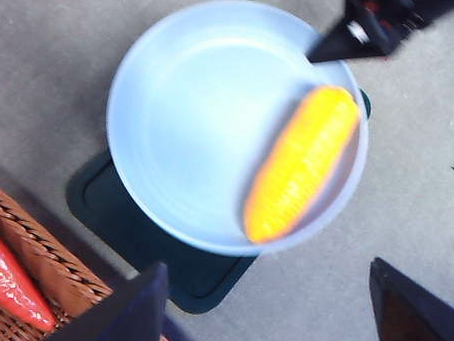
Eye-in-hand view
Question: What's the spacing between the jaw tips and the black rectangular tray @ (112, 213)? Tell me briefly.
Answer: About 31 centimetres.

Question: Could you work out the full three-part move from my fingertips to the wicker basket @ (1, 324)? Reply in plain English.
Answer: 21 centimetres left, 17 centimetres down and 19 centimetres forward from the fingertips.

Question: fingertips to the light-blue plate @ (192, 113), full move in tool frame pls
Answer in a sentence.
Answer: In the end effector's own frame, reaching the light-blue plate @ (192, 113) takes a move of 7 centimetres left, 3 centimetres down and 29 centimetres forward.

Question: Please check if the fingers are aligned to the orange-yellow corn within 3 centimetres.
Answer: No.

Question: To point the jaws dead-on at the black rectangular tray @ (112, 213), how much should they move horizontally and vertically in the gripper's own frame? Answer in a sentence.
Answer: The alignment correction needed for the black rectangular tray @ (112, 213) in the tool frame is 14 centimetres left and 11 centimetres down.

